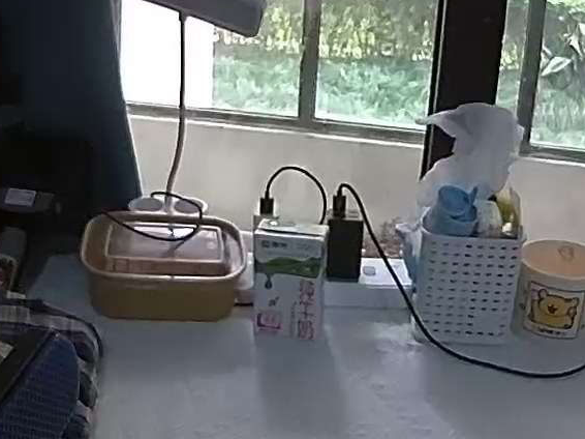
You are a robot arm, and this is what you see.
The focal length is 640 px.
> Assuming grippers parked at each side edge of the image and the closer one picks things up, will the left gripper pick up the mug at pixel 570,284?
no
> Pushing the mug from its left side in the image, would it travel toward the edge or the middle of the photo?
the edge
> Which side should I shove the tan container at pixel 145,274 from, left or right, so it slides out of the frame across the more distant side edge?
left
